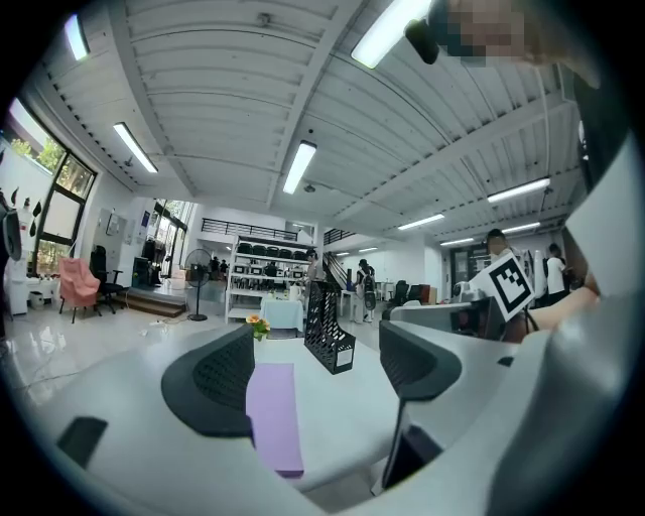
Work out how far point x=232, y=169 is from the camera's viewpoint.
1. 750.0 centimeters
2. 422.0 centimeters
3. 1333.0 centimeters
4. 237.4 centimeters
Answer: 4. 237.4 centimeters
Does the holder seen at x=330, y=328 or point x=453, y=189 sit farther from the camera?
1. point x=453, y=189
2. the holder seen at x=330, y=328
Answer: 1. point x=453, y=189
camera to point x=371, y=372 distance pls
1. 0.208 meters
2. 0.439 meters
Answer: 2. 0.439 meters
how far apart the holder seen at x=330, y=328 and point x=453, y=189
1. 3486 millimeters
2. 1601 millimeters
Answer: 1. 3486 millimeters
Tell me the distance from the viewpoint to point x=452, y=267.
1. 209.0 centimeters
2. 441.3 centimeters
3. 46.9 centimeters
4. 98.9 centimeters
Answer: 2. 441.3 centimeters
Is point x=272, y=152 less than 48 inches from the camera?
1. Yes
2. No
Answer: 2. No
